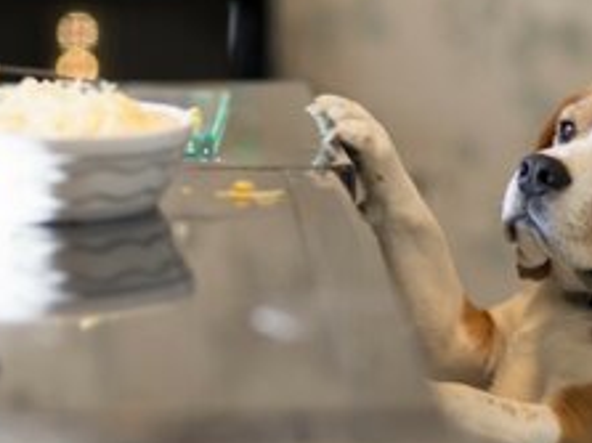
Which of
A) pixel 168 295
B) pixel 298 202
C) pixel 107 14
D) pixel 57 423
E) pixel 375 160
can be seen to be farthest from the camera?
pixel 107 14

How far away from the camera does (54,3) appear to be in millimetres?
3752

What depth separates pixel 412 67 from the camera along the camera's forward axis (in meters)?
4.07

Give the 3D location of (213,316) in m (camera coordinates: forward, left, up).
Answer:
(1.10, 0.04, -0.04)

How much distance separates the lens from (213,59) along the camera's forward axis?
12.5 ft

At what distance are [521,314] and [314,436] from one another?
3.81 feet

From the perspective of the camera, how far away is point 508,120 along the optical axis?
410 centimetres

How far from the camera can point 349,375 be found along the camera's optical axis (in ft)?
3.17

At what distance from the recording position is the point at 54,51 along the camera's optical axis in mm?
3773

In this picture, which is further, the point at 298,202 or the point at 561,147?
the point at 561,147

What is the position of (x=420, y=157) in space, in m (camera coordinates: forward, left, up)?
(4.09, -0.22, 0.11)

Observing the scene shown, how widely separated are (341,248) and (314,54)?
9.14 feet

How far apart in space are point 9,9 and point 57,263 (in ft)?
8.38

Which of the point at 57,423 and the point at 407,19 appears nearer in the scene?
the point at 57,423

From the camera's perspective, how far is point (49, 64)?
3751mm

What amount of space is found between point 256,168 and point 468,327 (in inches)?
15.3

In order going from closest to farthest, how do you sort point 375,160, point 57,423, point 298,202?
1. point 57,423
2. point 298,202
3. point 375,160

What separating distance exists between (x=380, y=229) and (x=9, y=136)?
2.27ft

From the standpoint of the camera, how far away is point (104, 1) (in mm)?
3747

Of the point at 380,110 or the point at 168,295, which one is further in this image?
the point at 380,110

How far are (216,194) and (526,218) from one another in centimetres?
50

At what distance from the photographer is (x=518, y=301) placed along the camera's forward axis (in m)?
2.06

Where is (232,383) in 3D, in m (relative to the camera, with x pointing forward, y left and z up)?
(0.96, 0.03, -0.07)
